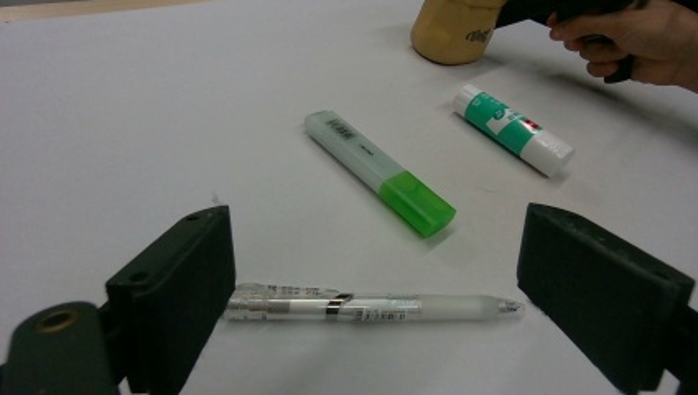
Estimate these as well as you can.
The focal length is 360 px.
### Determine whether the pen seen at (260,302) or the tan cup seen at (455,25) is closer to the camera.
Pretty sure it's the pen.

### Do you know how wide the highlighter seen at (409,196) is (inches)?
Around 0.9 in across.

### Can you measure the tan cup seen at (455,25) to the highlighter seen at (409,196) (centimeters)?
Looks like 23.2 cm.

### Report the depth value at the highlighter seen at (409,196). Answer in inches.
Roughly 8.0 in.

